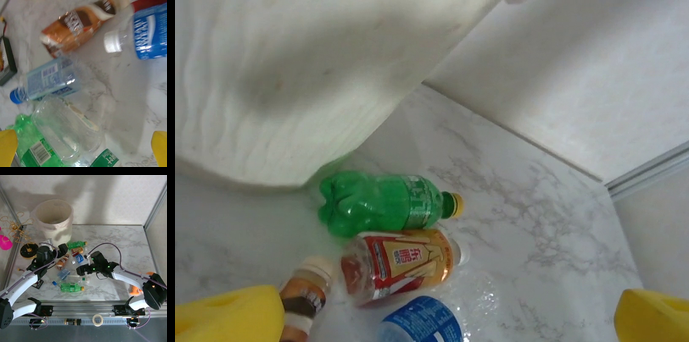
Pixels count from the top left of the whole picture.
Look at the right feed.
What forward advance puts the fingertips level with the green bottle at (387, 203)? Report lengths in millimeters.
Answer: 195
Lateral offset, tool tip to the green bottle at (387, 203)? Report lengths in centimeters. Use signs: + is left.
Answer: 5.7
